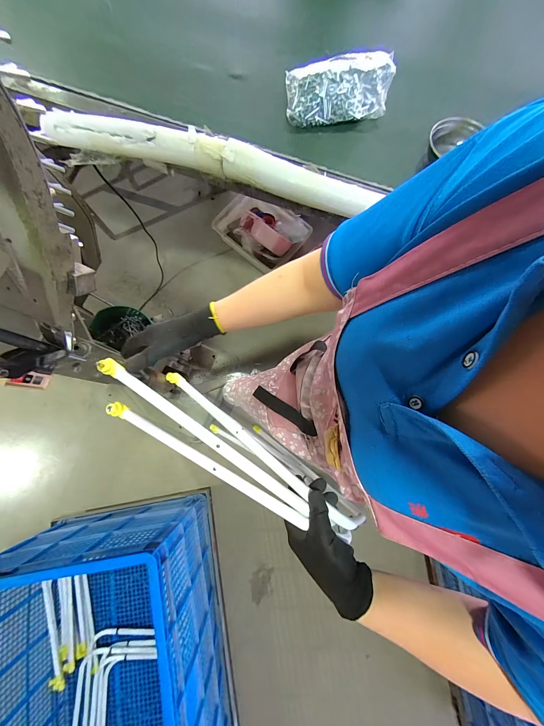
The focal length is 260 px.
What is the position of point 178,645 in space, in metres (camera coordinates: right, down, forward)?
(-0.258, 0.780, 0.733)

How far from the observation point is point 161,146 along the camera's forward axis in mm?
676

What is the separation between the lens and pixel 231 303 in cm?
39.4

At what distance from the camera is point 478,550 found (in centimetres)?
17.6

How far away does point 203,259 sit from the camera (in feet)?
5.41

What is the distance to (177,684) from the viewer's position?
2.251ft

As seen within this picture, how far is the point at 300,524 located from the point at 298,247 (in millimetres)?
1472

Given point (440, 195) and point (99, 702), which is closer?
point (440, 195)

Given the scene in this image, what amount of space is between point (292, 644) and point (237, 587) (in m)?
0.34

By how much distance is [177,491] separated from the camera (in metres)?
1.36

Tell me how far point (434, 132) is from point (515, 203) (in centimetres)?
73.9

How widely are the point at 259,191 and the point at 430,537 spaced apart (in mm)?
820

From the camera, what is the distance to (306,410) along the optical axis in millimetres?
506

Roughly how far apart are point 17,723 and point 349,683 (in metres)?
1.23

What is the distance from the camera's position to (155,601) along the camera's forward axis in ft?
2.20

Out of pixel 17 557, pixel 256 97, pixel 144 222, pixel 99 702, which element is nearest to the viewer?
pixel 256 97

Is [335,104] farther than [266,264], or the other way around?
[266,264]

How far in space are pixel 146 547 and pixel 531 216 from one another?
971mm

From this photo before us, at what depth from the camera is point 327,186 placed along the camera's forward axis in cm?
65.6

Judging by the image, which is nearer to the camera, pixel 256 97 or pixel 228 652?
pixel 256 97

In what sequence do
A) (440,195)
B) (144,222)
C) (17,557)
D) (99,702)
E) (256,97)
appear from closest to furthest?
(440,195), (256,97), (17,557), (99,702), (144,222)

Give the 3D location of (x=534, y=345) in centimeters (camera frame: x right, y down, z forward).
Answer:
(14.8, -1.0, 15.0)

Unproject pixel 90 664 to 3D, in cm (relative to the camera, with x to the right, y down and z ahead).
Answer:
(-74.3, 123.2, 108.5)
